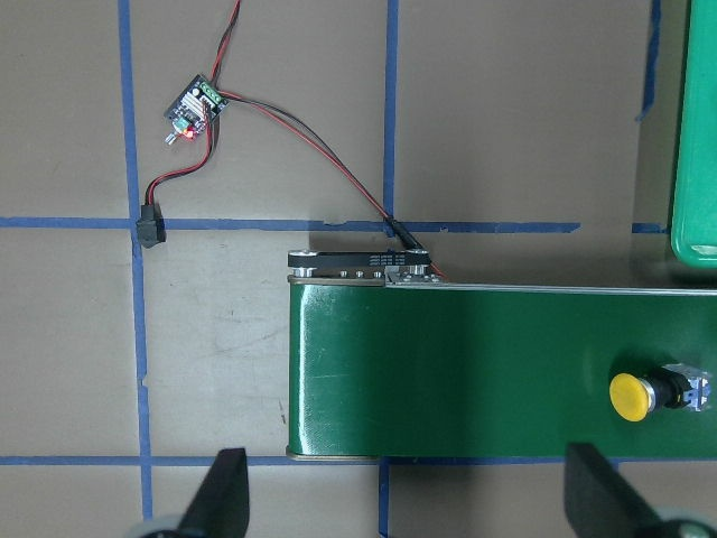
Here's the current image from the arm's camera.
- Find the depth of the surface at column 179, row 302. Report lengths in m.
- The camera is 0.498 metres from the surface at column 179, row 302.
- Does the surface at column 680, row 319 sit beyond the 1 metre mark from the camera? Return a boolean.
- False
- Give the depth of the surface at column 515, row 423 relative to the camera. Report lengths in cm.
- Depth: 44.8 centimetres.
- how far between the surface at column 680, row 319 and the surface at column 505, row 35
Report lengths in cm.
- Roughly 29.5 centimetres.
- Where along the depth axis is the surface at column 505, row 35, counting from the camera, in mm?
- It's about 475 millimetres away.
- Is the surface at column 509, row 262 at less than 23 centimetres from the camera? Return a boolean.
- False
